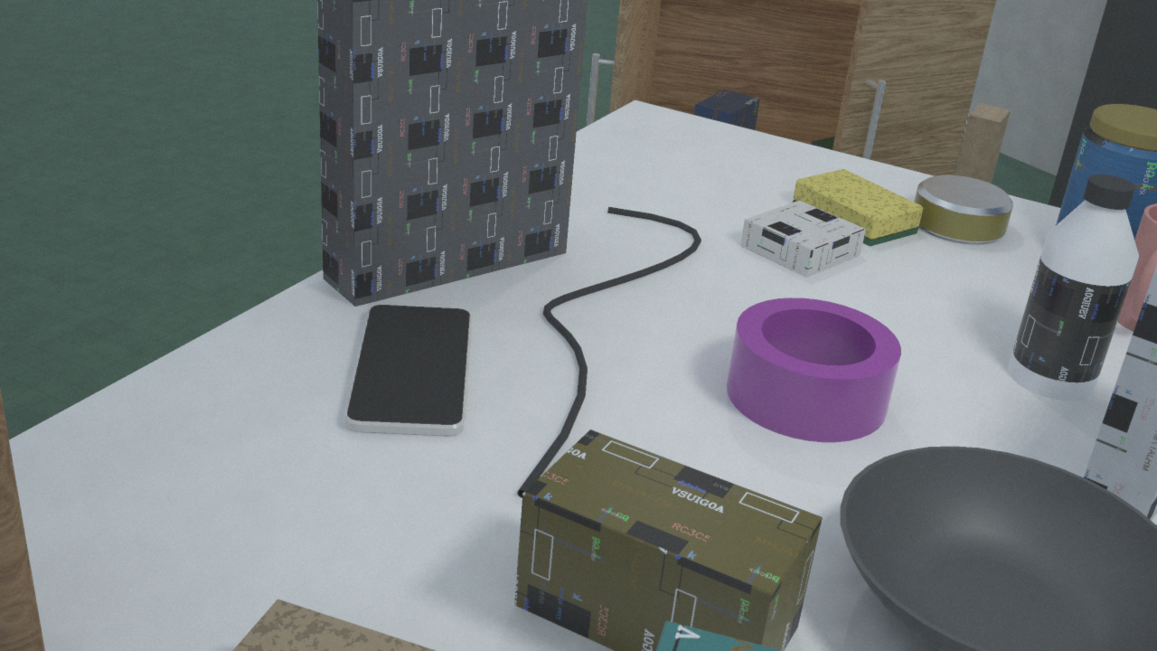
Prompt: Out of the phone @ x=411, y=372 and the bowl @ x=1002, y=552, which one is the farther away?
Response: phone

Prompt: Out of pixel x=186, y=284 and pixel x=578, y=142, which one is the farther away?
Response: pixel x=186, y=284

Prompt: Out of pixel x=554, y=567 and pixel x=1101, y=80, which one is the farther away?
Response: pixel x=1101, y=80

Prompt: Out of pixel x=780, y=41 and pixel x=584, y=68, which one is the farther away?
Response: pixel x=584, y=68

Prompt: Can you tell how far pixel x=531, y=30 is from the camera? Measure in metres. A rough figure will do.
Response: 0.9

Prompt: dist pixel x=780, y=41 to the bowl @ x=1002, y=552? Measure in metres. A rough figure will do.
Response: 1.6

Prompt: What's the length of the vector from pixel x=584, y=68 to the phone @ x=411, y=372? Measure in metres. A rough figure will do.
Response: 3.9

